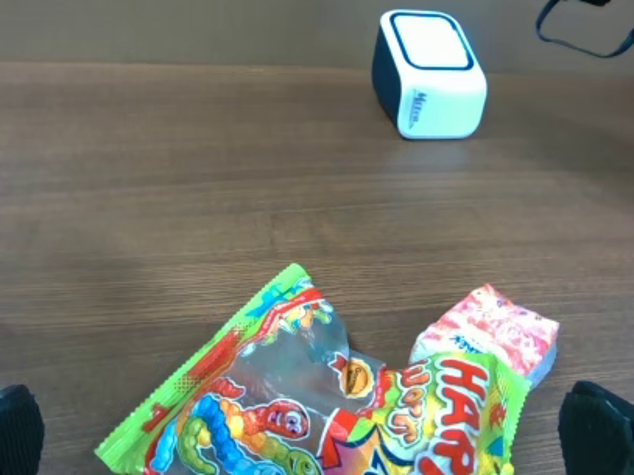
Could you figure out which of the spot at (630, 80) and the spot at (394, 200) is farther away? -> the spot at (630, 80)
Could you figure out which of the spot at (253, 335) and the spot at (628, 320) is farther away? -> the spot at (628, 320)
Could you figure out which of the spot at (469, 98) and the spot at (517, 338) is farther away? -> the spot at (469, 98)
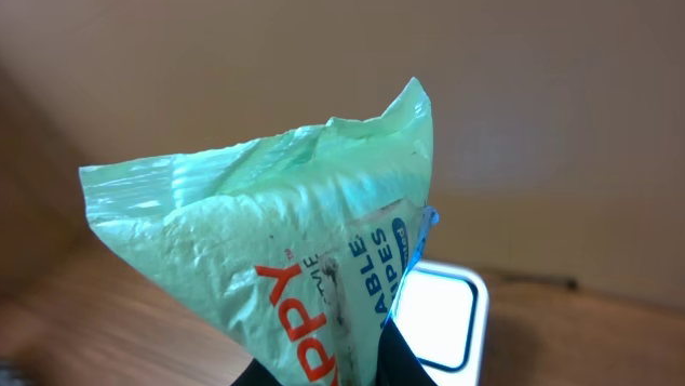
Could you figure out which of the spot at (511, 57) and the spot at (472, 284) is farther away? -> the spot at (472, 284)
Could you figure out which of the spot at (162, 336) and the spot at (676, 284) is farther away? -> the spot at (162, 336)
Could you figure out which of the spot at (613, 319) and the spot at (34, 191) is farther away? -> the spot at (34, 191)
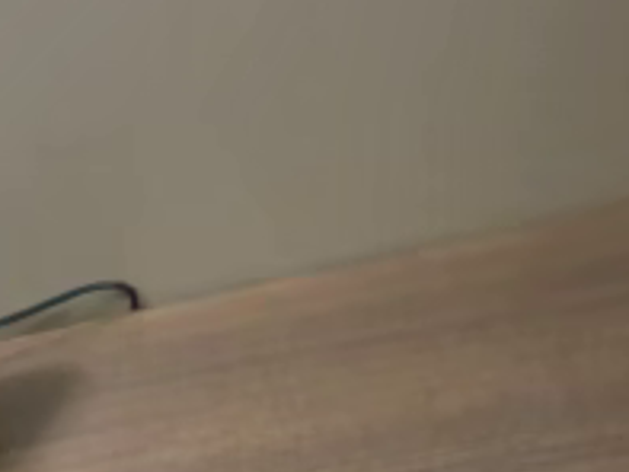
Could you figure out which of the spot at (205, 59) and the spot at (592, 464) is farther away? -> the spot at (205, 59)
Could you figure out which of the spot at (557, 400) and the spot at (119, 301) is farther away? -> the spot at (119, 301)
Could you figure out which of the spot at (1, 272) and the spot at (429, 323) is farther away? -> the spot at (1, 272)
